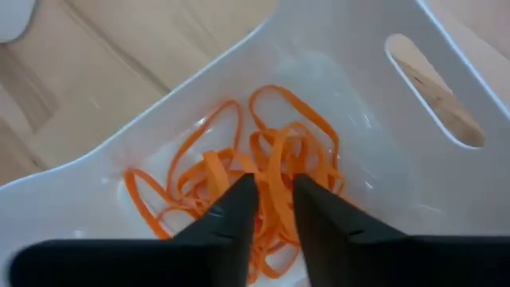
whats the distance gripper tips -> the white basket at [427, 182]
(A) 66 millimetres (B) 37 millimetres (C) 115 millimetres
C

